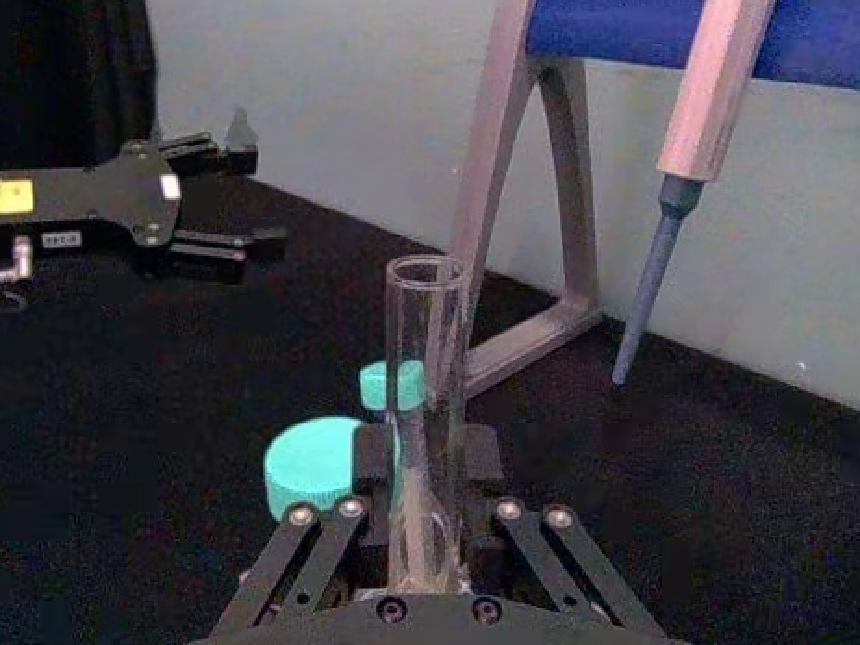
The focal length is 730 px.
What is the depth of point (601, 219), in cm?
52.7
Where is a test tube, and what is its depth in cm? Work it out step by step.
Location: (434, 414)
Edge pixels: (390, 423), (462, 423)
Span in pixels = 462 - 390 = 72 px
Actual span ≈ 1.4 cm
Depth = focal length · actual span / span in pixels = 730 · 1.4 / 72 = 14.2 cm
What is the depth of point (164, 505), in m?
0.349
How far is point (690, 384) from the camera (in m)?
0.450
